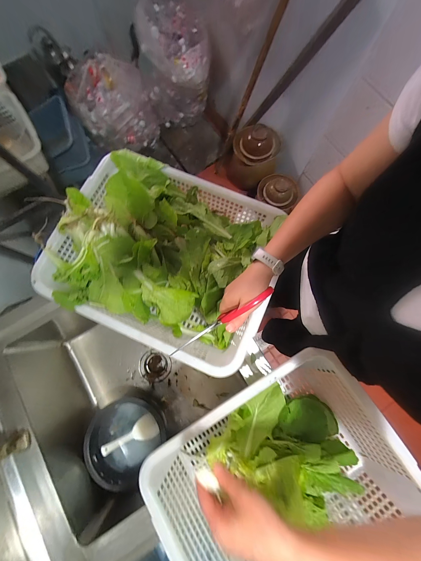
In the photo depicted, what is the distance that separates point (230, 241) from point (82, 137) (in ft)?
4.750

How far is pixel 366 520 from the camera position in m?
0.418

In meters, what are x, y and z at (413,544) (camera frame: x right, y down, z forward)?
(0.201, 0.261, 0.214)

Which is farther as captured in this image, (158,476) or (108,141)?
(108,141)

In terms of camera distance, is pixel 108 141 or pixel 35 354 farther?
pixel 108 141

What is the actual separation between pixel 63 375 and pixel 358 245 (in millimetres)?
929

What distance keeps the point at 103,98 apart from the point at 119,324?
1484 millimetres

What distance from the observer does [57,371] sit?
29.33 inches

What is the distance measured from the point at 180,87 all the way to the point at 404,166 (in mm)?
1540

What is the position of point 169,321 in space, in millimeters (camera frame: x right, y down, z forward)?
(-92, 94, 493)

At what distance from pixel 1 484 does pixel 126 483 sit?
292 millimetres

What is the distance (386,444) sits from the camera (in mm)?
405

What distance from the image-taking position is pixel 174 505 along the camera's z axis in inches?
16.27

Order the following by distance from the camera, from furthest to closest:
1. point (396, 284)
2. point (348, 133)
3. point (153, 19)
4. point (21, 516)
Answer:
1. point (153, 19)
2. point (348, 133)
3. point (21, 516)
4. point (396, 284)

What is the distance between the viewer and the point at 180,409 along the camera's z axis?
2.476ft

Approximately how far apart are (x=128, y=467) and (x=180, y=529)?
0.348 meters

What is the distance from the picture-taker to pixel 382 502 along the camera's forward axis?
420mm

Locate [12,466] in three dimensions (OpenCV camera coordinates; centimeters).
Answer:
(-46.4, 43.5, 50.6)

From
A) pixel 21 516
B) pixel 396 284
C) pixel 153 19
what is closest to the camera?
pixel 396 284

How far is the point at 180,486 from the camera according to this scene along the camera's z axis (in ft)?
1.499

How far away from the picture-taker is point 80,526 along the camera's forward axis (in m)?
0.507

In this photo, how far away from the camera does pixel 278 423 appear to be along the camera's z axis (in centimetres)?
47.7

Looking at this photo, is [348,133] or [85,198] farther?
[348,133]
